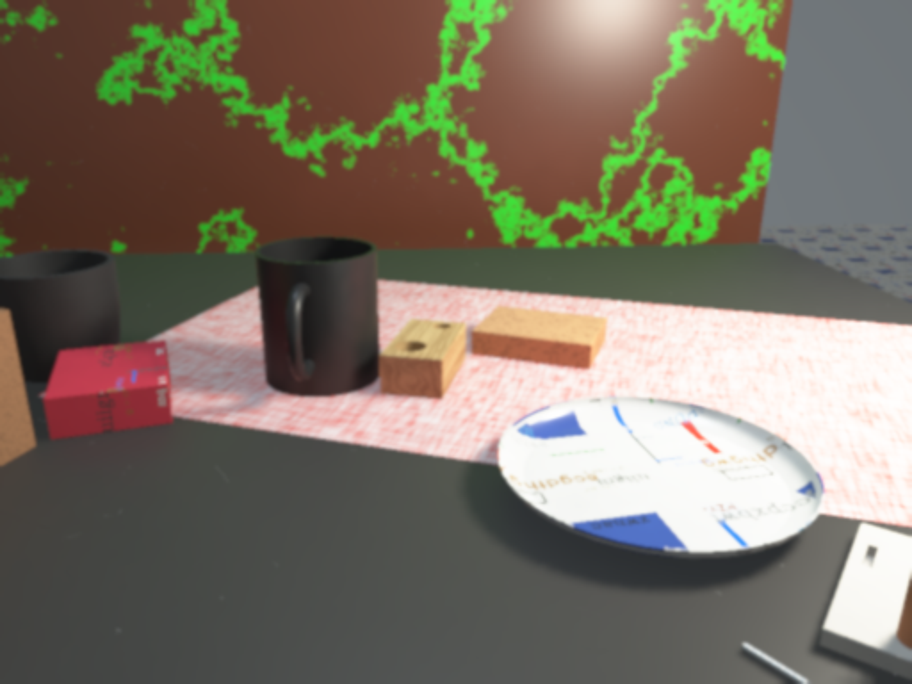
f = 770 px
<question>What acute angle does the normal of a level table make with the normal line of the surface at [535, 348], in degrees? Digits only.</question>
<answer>89</answer>
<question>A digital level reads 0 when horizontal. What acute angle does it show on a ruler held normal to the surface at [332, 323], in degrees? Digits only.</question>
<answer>0</answer>
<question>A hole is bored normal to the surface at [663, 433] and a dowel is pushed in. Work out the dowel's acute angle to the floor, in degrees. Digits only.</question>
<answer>89</answer>
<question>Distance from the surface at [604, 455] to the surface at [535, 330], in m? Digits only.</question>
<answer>0.185</answer>
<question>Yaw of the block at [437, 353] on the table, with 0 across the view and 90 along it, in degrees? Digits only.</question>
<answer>78</answer>
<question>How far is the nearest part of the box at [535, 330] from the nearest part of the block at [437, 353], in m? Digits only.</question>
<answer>0.009</answer>
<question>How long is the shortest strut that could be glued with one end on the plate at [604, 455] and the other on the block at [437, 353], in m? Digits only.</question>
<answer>0.081</answer>
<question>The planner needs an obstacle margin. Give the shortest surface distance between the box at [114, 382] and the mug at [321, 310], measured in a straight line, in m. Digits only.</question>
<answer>0.068</answer>
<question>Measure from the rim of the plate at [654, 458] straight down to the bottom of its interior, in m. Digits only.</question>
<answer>0.012</answer>
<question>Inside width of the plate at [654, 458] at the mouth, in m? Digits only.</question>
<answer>0.177</answer>
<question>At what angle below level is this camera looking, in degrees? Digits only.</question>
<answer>20</answer>
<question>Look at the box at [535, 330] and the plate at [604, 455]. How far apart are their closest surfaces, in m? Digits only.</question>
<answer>0.086</answer>
